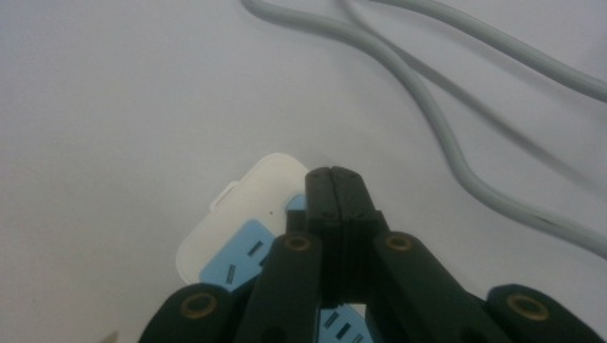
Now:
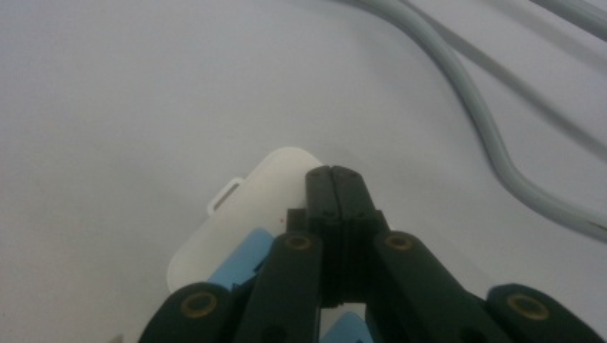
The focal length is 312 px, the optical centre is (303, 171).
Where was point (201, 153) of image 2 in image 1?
[203, 162]
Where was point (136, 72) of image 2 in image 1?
[148, 94]
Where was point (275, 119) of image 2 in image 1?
[266, 132]
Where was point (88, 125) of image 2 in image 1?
[106, 139]
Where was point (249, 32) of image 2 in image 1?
[244, 60]
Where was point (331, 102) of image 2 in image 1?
[314, 118]
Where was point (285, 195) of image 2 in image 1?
[273, 193]
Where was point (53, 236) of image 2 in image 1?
[74, 235]
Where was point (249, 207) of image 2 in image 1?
[243, 204]
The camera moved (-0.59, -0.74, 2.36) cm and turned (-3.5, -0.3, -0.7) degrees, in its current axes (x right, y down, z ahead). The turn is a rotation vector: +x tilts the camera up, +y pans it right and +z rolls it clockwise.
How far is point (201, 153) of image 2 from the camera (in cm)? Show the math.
Same point in image 1: (203, 162)
Lens distortion: small
Without the rotation = (203, 162) rotated by (3.5, 0.3, 0.7) degrees = (205, 142)
Parallax in y = 142 − 153 = -11 px
Pixels from centre = 142 − 171 = -29 px
Depth = (focal length × move down − pixels from centre × move ahead) / parallax = (312 × (-0.74) − (-29) × 2.36) / (-11) = (-230.88 − (-68.44)) / (-11) = -162.44 / (-11) = 14.8 cm
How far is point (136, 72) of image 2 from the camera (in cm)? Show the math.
Same point in image 1: (148, 94)
Lens distortion: small
Without the rotation = (148, 94) rotated by (3.5, 0.3, 0.7) degrees = (148, 72)
Parallax in x = 148 − 136 = 12 px
Pixels from centre = 148 − 303 = -155 px
Depth = (focal length × move right − pixels from centre × move ahead) / parallax = (312 × (-0.59) − (-155) × 2.36) / 12 = (-184.08 − (-365.8)) / 12 = 181.72 / 12 = 15.1 cm
